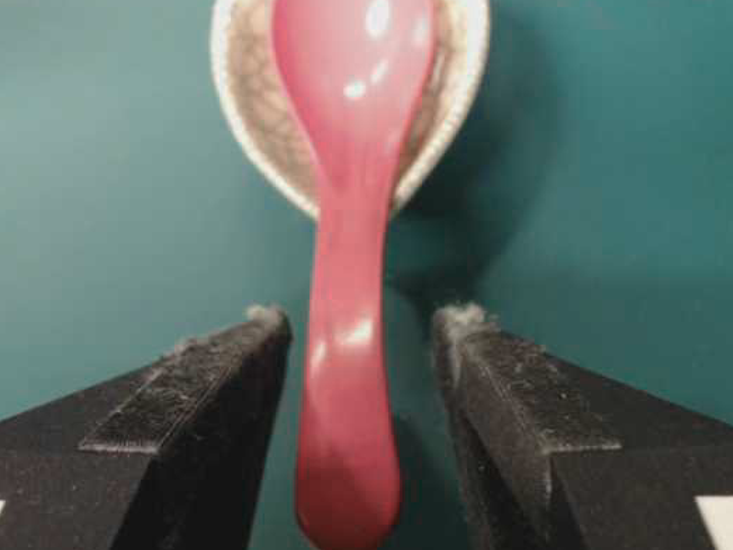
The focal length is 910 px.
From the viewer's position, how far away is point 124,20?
25.7cm

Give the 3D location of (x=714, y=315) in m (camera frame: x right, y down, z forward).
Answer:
(0.072, 0.008, 0.190)

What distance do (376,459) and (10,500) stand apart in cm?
7.7

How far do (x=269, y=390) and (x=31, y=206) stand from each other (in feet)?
0.396

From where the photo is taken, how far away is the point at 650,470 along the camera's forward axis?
79 millimetres

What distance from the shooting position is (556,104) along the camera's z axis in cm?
22.3

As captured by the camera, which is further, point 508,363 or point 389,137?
point 389,137

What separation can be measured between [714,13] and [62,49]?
0.173 metres

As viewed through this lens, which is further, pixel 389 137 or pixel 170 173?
pixel 170 173

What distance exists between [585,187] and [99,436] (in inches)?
5.80

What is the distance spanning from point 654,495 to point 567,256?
0.422 feet

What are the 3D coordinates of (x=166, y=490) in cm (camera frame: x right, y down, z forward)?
(-1.9, 2.1, 8.9)

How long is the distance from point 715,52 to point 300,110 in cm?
10.6

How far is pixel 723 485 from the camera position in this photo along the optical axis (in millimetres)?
77

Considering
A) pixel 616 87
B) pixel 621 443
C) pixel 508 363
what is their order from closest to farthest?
pixel 621 443
pixel 508 363
pixel 616 87

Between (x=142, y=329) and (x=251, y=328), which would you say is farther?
(x=142, y=329)

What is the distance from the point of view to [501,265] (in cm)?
20.3

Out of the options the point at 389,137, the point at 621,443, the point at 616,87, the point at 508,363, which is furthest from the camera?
the point at 616,87

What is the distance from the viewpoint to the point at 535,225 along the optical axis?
0.679ft

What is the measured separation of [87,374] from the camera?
8.05 inches

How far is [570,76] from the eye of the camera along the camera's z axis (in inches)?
8.91

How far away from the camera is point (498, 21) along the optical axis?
238 millimetres

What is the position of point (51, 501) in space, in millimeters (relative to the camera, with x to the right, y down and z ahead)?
(-27, 19, 77)
